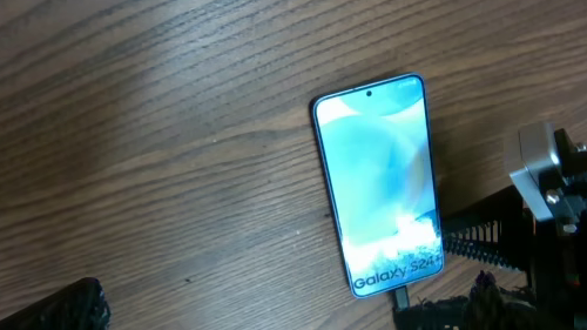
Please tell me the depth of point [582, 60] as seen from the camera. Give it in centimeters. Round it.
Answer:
approx. 32cm
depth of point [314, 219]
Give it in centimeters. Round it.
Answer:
approx. 27cm
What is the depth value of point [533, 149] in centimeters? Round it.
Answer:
approx. 20cm
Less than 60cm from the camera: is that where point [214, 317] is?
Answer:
yes
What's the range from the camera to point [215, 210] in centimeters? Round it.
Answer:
approx. 24cm
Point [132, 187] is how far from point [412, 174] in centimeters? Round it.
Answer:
approx. 18cm
